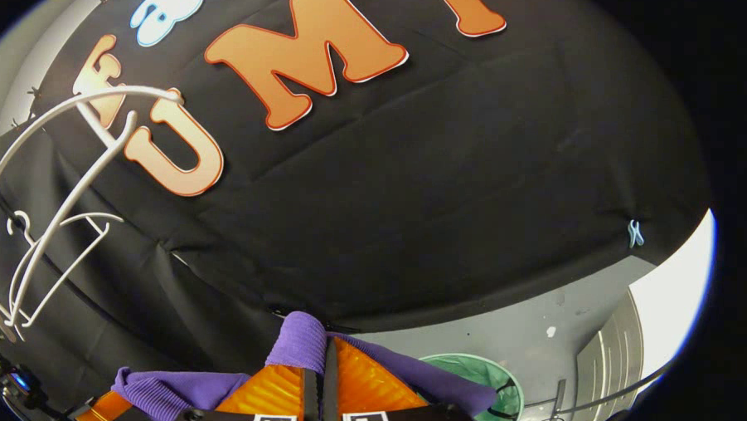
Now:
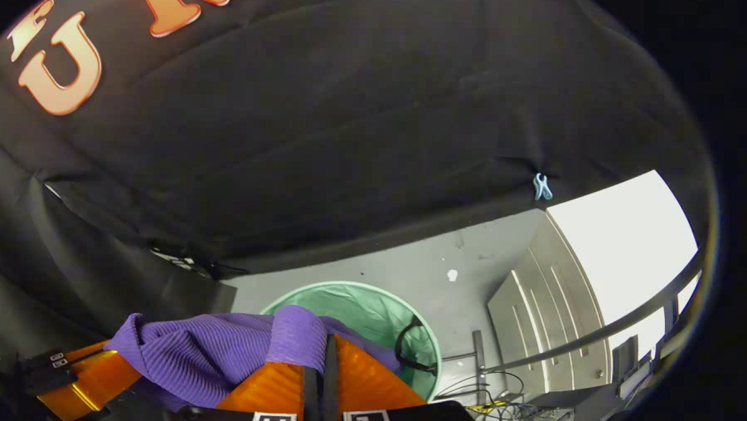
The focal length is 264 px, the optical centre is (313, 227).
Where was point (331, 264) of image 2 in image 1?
[442, 325]
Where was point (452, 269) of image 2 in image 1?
[551, 326]
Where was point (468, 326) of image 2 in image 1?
[556, 376]
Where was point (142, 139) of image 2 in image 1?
[272, 222]
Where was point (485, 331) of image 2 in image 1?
[569, 380]
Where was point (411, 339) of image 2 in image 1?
[503, 395]
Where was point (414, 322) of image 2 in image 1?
[509, 383]
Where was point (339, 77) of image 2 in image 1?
[452, 164]
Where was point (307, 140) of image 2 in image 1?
[426, 223]
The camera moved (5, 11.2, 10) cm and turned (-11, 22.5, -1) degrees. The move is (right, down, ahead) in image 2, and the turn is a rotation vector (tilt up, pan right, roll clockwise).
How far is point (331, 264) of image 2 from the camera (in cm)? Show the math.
In image 1: (442, 325)
Lens distortion: too large to triangulate
Depth by eye ≈ 121.0 cm
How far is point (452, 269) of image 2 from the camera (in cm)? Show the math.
In image 1: (551, 326)
Lens distortion: too large to triangulate
Depth by eye ≈ 100.1 cm
